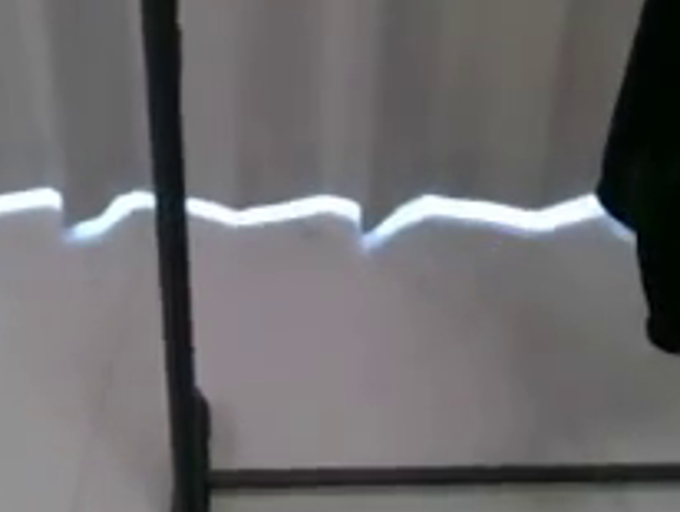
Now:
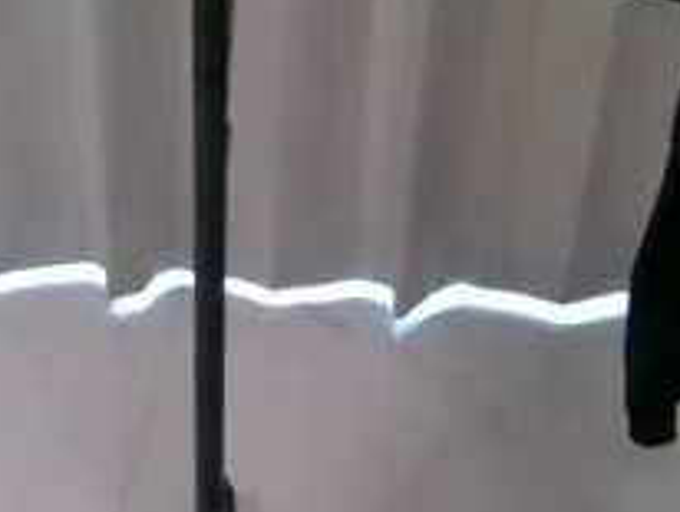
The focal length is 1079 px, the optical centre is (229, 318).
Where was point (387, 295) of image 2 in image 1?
[354, 210]
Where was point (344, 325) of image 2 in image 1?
[313, 235]
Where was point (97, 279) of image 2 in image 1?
[54, 204]
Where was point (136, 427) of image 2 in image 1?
[108, 347]
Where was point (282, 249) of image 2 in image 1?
[243, 170]
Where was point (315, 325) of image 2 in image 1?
[282, 239]
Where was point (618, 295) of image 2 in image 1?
[587, 198]
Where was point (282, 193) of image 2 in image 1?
[242, 101]
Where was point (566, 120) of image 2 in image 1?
[528, 12]
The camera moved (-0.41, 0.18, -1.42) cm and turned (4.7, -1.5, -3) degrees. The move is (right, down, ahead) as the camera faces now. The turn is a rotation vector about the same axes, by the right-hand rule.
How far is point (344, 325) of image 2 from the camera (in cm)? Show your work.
Same point in image 1: (313, 235)
Lens distortion: small
With the camera's turn undone = (313, 235) rotated by (-4.7, 1.5, 3) degrees = (343, 329)
Disparity in y = 329 − 325 = 4 px, too small to triangulate
Depth ≈ 149.7 cm
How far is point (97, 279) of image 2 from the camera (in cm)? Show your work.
Same point in image 1: (54, 204)
Lens distortion: small
With the camera's turn undone = (54, 204) rotated by (-4.7, 1.5, 3) degrees = (88, 285)
Disparity in x = 88 − 97 = -9 px, too small to triangulate
Depth ≈ 156.0 cm
